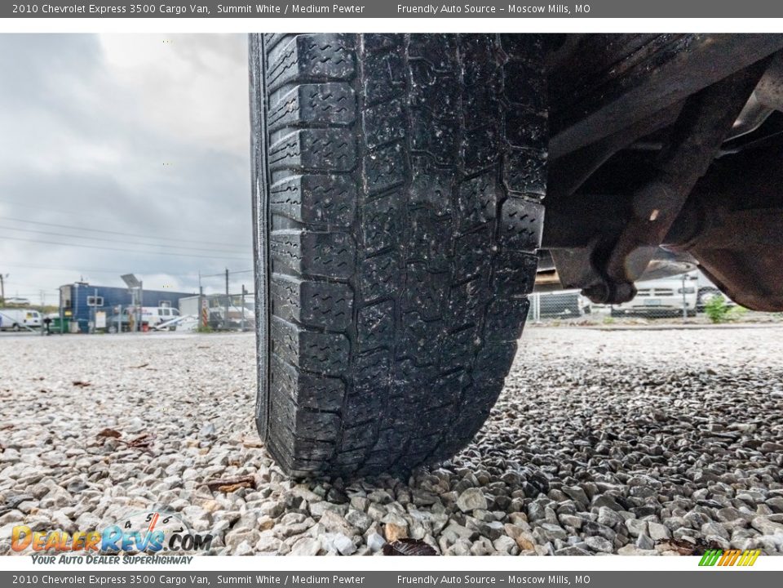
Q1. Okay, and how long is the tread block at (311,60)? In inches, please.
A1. I'd say 2.7 in.

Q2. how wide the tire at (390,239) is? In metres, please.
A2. 0.234 m

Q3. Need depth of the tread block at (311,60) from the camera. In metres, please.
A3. 0.444 m from the camera.

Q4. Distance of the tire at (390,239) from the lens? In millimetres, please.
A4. Close to 458 mm.

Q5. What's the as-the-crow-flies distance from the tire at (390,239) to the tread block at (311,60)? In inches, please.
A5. The distance is about 6.0 in.

